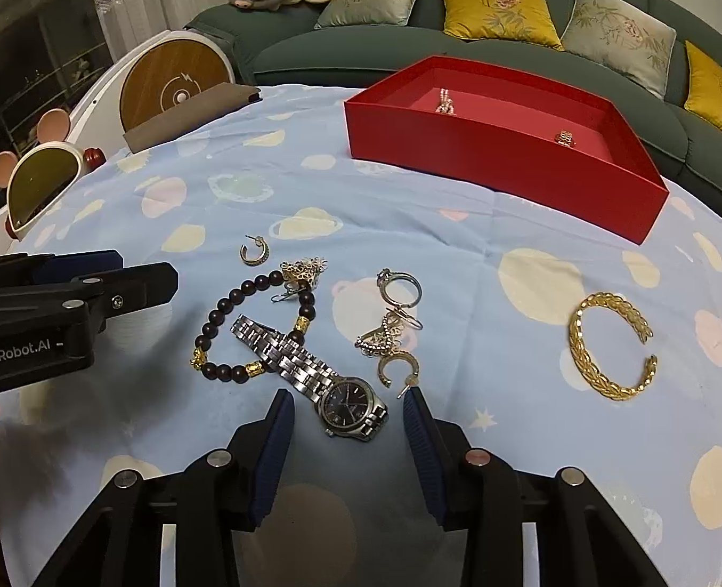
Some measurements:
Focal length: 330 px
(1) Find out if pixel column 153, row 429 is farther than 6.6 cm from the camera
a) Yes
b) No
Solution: a
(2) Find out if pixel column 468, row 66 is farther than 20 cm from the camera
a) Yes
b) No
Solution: a
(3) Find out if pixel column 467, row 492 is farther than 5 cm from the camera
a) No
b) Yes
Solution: b
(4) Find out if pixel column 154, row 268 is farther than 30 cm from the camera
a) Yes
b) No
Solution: b
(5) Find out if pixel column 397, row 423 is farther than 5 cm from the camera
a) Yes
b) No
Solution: a
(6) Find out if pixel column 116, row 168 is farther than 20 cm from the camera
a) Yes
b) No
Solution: a
